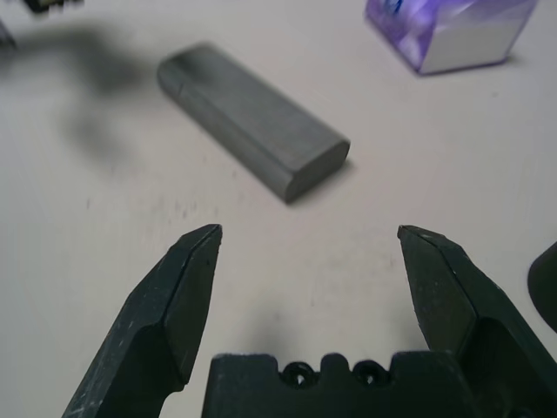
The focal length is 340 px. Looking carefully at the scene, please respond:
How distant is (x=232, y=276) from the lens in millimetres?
192

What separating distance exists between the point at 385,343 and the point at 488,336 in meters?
0.11

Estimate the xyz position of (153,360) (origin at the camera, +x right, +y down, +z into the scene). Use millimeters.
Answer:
(-27, 35, 78)

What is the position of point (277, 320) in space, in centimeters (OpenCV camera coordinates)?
(0.2, 5.8, 17.9)

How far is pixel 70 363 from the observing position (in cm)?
16.3

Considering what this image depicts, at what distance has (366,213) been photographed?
22.1cm

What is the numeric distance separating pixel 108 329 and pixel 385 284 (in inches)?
5.89

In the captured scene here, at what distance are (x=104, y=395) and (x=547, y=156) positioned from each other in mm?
320

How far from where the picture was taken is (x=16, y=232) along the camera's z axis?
20.3 cm

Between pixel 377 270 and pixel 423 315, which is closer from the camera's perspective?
pixel 423 315

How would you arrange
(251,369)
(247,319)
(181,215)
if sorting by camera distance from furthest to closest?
(181,215)
(247,319)
(251,369)

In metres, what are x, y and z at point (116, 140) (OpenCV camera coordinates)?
(-0.115, -0.050, 0.251)

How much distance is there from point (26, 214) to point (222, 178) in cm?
12.3

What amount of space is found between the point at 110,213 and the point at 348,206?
15.0cm

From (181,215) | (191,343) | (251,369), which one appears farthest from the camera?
(181,215)

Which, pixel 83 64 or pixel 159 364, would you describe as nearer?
pixel 159 364

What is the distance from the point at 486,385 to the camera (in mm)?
76

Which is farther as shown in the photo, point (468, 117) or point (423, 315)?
point (468, 117)

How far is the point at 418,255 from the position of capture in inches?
4.30

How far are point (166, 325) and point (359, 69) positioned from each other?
30.2cm

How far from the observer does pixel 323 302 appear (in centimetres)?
18.6

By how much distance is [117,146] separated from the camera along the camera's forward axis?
0.810ft

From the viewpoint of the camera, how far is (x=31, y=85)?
0.28 meters
